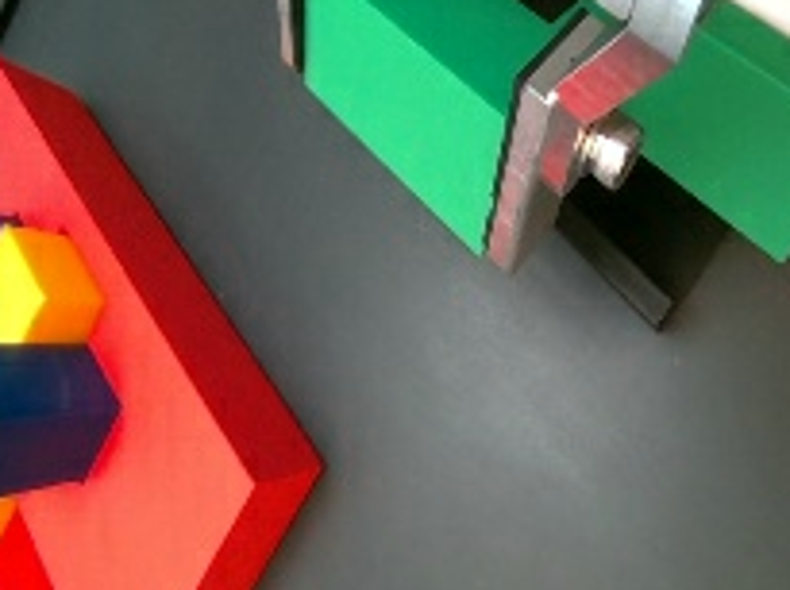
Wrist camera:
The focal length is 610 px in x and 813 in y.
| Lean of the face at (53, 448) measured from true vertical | 0 degrees |
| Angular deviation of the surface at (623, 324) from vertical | 90 degrees |
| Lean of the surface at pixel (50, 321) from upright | 3 degrees |
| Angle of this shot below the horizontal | 67 degrees |
